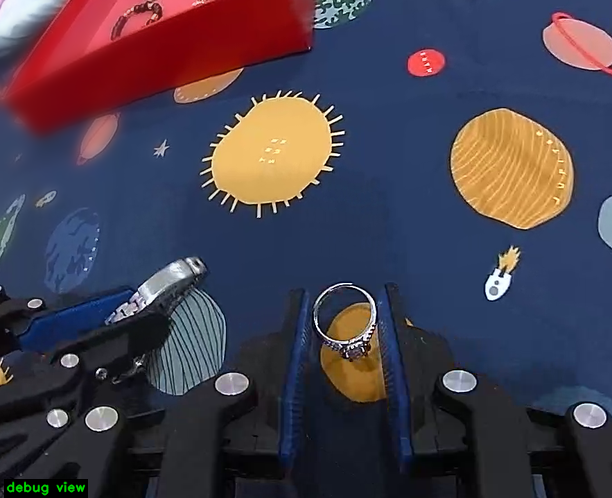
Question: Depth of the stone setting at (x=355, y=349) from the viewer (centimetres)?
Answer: 14.3

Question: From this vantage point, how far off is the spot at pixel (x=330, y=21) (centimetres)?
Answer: 23.0

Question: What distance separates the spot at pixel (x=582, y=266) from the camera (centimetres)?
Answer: 12.9

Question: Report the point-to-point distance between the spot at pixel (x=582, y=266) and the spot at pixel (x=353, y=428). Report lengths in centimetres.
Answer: 9.7

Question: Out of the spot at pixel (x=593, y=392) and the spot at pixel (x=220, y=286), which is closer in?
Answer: spot at pixel (x=593, y=392)

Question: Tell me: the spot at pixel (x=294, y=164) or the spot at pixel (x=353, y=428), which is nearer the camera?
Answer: spot at pixel (x=353, y=428)

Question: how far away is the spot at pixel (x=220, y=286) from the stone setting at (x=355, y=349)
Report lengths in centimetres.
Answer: 6.5

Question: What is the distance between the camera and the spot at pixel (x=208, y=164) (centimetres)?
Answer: 20.9

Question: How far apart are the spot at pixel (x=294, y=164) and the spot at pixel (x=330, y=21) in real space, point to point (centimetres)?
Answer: 10.6

